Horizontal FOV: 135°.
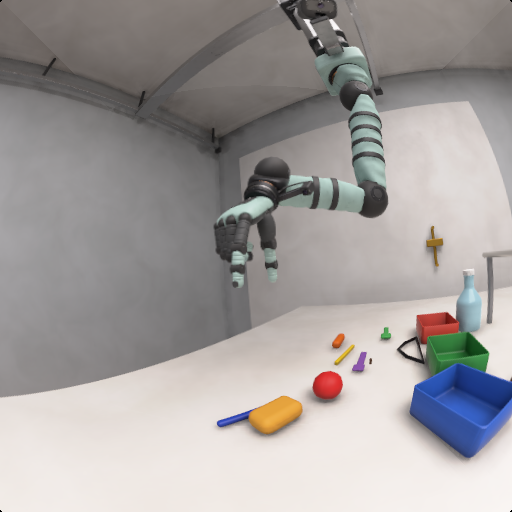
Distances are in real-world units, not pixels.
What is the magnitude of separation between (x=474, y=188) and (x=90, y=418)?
2175 millimetres

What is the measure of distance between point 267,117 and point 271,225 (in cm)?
226.0

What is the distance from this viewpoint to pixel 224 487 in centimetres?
14.4

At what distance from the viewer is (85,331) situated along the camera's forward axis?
3.512 feet

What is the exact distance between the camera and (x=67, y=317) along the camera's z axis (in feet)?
3.219

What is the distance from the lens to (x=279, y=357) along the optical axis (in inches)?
22.64

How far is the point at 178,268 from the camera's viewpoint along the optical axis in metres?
1.824

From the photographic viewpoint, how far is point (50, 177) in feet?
3.007

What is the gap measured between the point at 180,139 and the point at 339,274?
1991 millimetres

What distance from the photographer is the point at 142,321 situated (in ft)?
4.793

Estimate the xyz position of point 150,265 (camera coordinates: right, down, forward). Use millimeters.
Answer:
(-841, 76, 1591)

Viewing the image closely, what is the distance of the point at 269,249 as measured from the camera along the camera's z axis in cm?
34.4

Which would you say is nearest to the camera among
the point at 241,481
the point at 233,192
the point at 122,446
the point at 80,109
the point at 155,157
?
the point at 241,481

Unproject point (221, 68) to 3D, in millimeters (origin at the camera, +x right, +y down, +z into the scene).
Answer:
(-293, -1591, 1343)

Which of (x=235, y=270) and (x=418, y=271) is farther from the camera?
(x=418, y=271)

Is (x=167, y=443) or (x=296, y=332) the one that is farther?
(x=296, y=332)

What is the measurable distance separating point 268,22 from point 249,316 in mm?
2409

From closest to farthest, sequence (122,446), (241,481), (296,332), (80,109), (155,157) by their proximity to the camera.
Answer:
(241,481) → (122,446) → (296,332) → (80,109) → (155,157)

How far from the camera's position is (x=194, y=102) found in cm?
173.4

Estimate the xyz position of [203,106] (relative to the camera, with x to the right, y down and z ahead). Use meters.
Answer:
(-0.539, -1.534, 1.818)

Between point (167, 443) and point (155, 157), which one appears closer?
point (167, 443)

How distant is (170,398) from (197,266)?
1.710 meters

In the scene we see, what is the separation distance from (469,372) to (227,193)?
2394 mm
